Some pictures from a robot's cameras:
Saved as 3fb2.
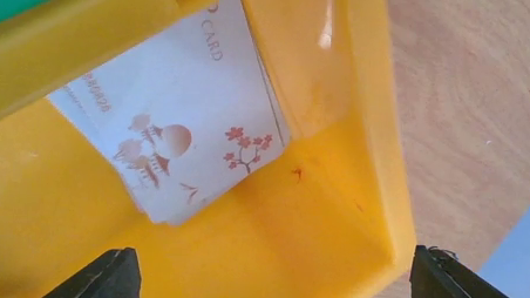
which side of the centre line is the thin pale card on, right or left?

Left.

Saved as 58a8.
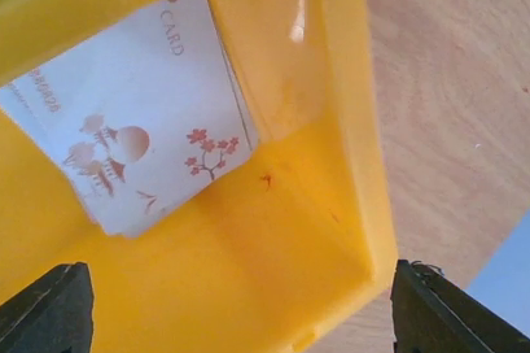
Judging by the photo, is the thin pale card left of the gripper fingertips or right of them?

Left.

